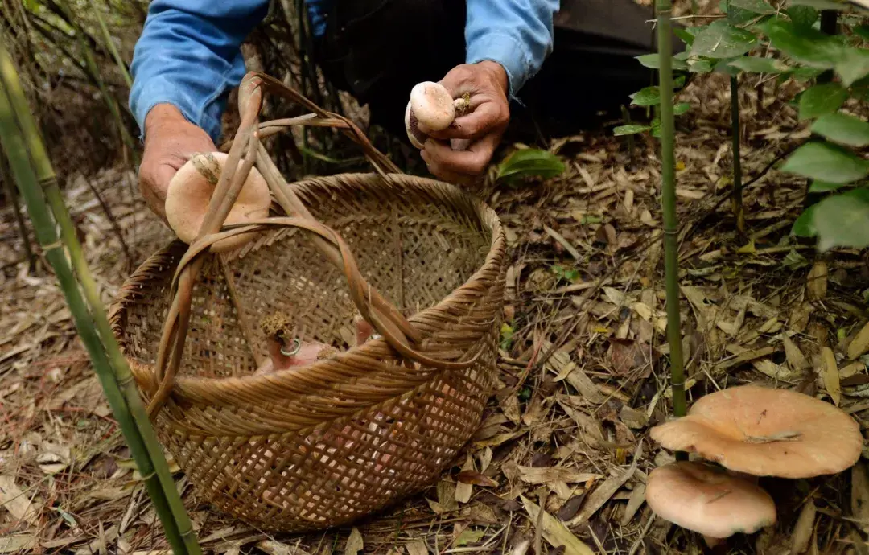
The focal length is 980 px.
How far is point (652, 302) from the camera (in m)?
1.06
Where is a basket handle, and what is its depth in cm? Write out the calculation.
Pixel: (291, 207)
Edges: (153, 416), (289, 88)
Size in the image = √((289 − 153)² + (416 − 88)²) = 355 px
Real size ≈ 29.0 cm
Depth = focal length × real size / size in the image = 980 × 29.0 / 355 = 80.1 cm
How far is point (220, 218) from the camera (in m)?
0.80
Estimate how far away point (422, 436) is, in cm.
88.1
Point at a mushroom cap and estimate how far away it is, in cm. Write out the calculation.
Pixel: (767, 433)
Edges: (653, 427), (862, 441)
Size in the image = √((862 − 653)² + (441 − 427)²) = 209 px
Real size ≈ 16.1 cm
Depth = focal length × real size / size in the image = 980 × 16.1 / 209 = 75.5 cm
